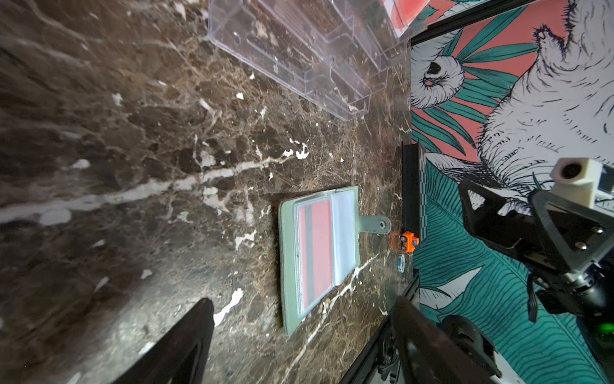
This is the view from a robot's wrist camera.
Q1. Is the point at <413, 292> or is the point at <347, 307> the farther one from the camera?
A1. the point at <413, 292>

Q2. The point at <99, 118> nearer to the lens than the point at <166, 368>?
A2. nope

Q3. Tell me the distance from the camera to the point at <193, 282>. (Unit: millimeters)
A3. about 125 mm

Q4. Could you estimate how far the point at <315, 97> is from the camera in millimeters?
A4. about 227 mm

